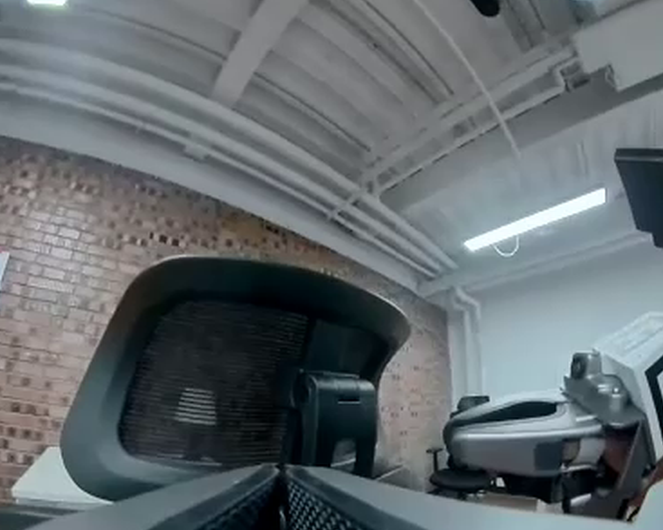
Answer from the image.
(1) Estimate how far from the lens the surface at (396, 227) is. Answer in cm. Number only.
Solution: 251
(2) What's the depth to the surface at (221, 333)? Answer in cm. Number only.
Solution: 17
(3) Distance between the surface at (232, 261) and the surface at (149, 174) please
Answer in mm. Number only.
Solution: 1830
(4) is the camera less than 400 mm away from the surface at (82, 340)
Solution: Nope.
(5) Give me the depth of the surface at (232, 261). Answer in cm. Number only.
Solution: 16
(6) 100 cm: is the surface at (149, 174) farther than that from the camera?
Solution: Yep.
